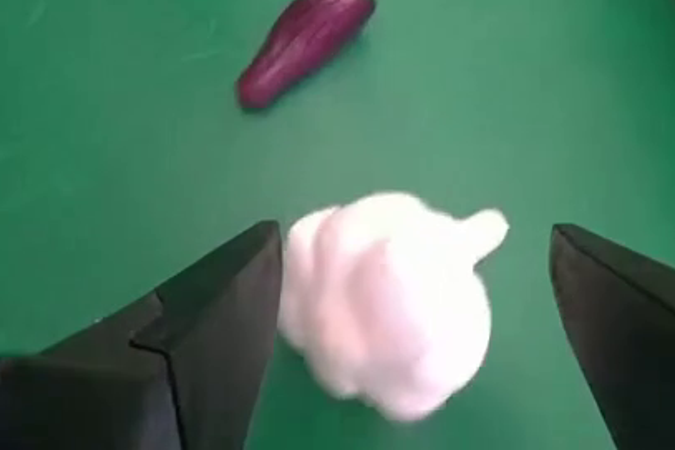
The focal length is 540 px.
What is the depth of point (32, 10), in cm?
19.3
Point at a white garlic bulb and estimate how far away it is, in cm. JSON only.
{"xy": [392, 301], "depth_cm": 11.7}
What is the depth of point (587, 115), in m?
0.201
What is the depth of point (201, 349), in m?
0.066
